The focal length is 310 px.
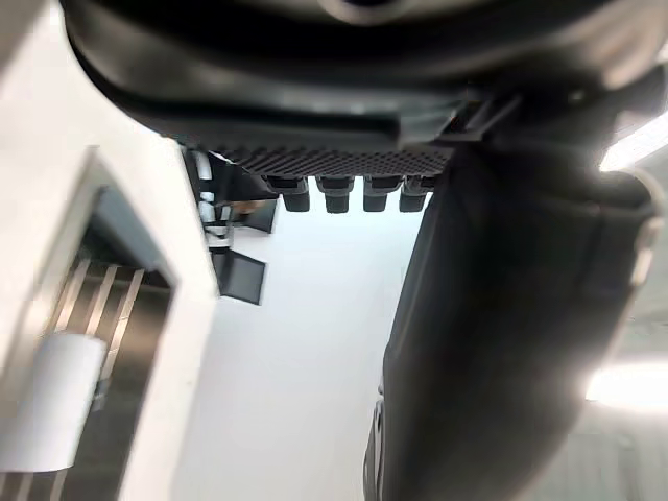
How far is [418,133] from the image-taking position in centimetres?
5.2

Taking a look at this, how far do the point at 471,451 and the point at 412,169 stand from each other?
6.2 centimetres

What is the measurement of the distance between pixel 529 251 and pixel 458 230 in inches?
0.43

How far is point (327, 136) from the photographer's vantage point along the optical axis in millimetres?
55

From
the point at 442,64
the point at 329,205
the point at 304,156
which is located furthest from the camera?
the point at 329,205

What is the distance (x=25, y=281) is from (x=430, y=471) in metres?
0.268

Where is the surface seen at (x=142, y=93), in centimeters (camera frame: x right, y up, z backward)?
(-3.3, 2.8, -4.9)

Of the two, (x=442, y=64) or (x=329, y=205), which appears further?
(x=329, y=205)

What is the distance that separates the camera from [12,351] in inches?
7.86

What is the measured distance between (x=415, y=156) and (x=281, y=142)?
0.027 m

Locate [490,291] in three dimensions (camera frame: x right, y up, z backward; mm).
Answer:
(23, -4, -50)

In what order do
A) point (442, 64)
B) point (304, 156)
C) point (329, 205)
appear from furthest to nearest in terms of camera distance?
1. point (329, 205)
2. point (304, 156)
3. point (442, 64)

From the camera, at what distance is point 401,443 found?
66 millimetres

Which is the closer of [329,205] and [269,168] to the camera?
[269,168]

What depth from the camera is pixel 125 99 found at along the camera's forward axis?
0.167ft

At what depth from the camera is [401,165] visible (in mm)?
71

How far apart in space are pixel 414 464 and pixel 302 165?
0.071 meters

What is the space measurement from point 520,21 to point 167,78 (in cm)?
5.0

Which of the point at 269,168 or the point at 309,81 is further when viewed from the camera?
the point at 269,168

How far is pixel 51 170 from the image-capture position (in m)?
0.205

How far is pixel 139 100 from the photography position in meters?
0.051

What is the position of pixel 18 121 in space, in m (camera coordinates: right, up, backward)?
(-0.184, 0.080, -0.168)

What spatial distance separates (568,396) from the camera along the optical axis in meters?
0.053
